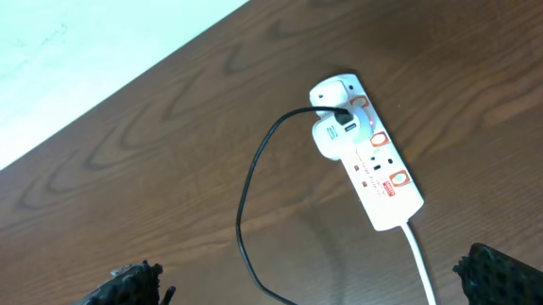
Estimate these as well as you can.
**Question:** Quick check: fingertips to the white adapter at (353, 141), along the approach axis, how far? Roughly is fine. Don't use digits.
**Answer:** Ten inches.

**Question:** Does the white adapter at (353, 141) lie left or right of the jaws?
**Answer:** Right.

